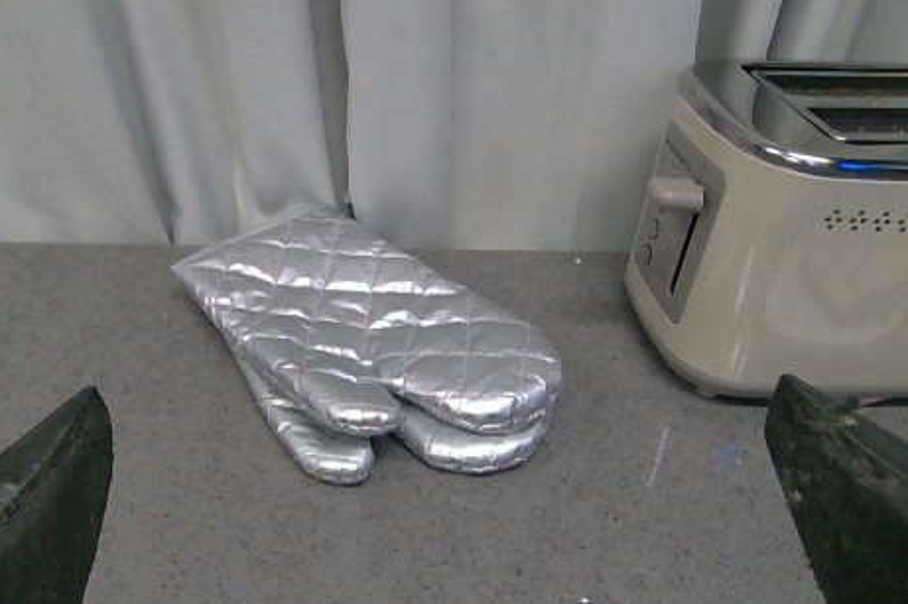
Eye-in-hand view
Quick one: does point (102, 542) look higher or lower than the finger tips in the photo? lower
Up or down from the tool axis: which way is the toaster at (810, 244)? down
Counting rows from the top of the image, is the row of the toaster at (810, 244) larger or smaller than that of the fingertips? smaller
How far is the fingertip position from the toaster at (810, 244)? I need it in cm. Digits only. 42.2
